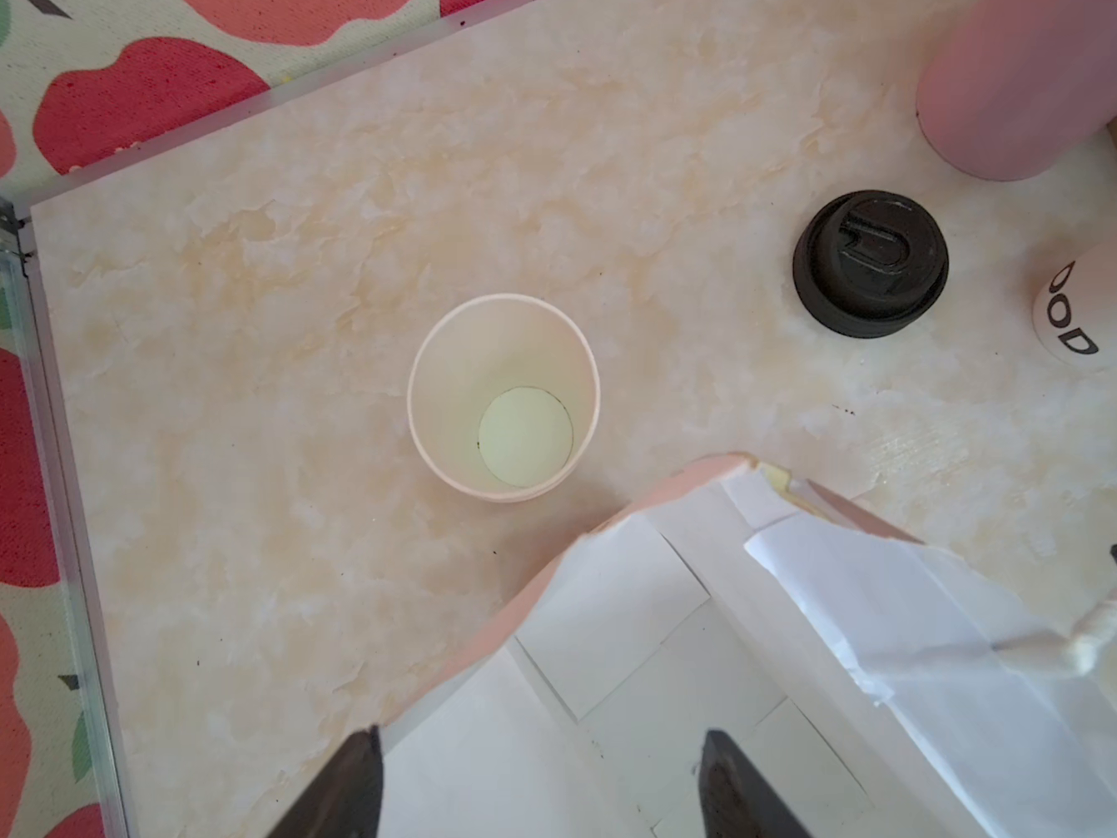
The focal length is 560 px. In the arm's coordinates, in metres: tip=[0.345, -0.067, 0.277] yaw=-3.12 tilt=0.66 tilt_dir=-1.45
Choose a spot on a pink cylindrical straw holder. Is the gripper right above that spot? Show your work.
Pink cylindrical straw holder: pixel (1049, 62)
Going straight down, the gripper lands at: (574, 607)
Offset right in the image ≈ 0.260 m
Offset up in the image ≈ 0.268 m
Image right, in the arm's axes = (cos(yaw), sin(yaw)) = (cos(-3.12), sin(-3.12)) = (-1.000, -0.022)
Image up, in the arm's axes = (-sin(yaw), cos(yaw)) = (0.022, -1.000)
Move = offset right · image right + offset up · image up = 0.260 · (-1.000, -0.022) + 0.268 · (0.022, -1.000) = (-0.254, -0.274) m
New position = tip + move = (0.345, -0.067) + (-0.254, -0.274) = (0.091, -0.341) m
Distance to move = √((-0.254)² + (-0.274)²) = 0.374 m
Lined up (within 0.02 m)? 0.374 ≥ 0.02, so no
